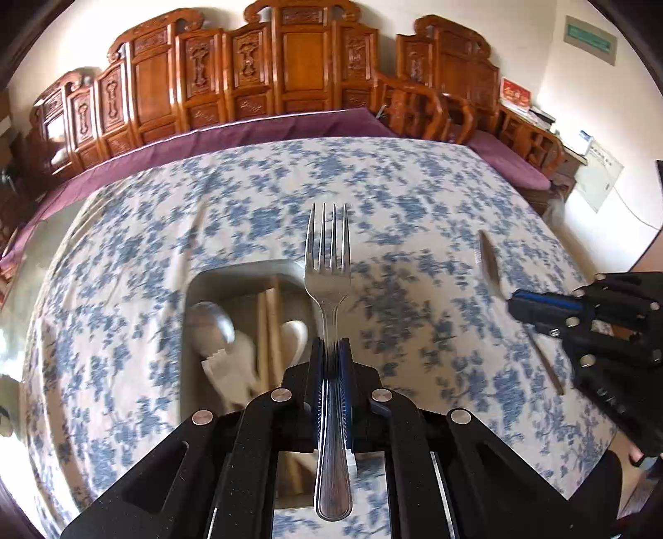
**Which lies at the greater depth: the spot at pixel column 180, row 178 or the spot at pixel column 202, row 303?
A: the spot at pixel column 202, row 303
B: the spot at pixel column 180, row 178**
B

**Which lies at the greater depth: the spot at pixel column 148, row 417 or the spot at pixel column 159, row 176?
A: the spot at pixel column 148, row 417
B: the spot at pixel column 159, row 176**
B

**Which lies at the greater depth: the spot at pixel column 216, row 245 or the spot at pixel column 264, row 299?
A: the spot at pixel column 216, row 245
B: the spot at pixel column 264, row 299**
A

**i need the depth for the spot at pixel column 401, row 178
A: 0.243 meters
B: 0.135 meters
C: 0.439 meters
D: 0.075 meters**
C

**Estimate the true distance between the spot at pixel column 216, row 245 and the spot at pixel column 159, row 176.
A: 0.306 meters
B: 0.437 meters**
A

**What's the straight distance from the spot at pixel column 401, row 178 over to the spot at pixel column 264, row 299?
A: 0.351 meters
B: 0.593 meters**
A

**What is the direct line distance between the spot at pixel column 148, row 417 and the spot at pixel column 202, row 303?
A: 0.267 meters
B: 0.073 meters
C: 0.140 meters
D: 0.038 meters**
C

